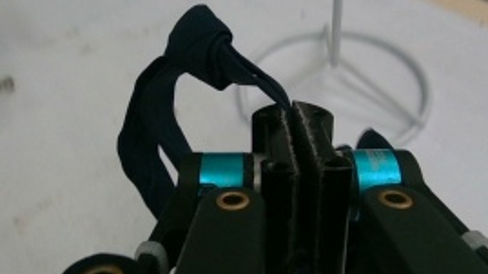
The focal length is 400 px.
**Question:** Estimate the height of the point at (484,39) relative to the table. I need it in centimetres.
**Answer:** It's 0.0 centimetres up.

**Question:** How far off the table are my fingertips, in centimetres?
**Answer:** The drop is 11.0 centimetres.

